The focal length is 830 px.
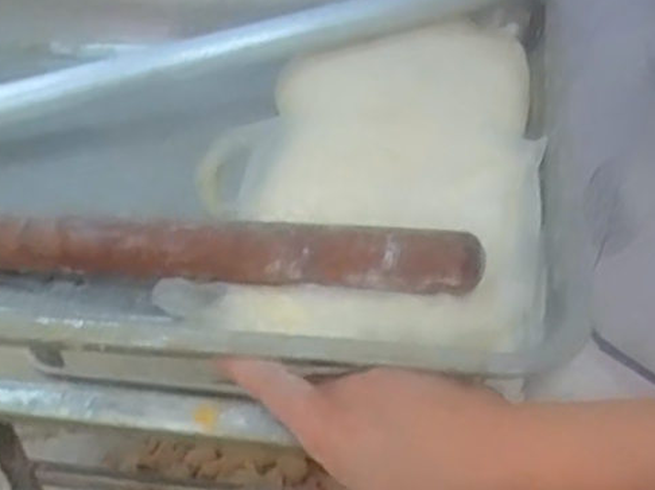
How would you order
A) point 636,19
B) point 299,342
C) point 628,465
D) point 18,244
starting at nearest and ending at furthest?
point 628,465
point 299,342
point 18,244
point 636,19

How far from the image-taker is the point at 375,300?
43.2cm

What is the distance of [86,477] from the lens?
0.610 m

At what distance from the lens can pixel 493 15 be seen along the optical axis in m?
0.641

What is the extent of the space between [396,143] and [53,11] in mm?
369

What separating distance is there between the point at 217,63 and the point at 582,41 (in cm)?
50.7

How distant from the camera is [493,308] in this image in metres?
0.427

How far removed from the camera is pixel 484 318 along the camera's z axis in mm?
421

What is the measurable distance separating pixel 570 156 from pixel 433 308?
2.065ft

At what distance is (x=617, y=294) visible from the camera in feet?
3.297

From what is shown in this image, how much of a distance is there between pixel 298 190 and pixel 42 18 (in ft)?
1.168

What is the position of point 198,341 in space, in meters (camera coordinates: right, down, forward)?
(-0.062, 0.046, 0.409)

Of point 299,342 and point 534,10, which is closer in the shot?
point 299,342

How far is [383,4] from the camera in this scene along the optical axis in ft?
2.072

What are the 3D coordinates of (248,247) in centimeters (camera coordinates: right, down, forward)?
(-4.2, 0.1, 45.2)

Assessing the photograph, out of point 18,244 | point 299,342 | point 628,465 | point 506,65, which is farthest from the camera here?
point 506,65

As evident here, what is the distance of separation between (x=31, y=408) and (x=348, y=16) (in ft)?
1.168

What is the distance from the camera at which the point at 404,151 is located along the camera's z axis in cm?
51.9

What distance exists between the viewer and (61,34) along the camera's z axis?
73.0cm

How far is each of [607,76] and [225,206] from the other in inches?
23.06

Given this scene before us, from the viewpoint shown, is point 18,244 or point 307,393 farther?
point 18,244

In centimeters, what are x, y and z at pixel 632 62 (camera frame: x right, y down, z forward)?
(34.6, -20.7, 92.0)

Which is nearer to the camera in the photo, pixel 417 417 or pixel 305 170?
pixel 417 417
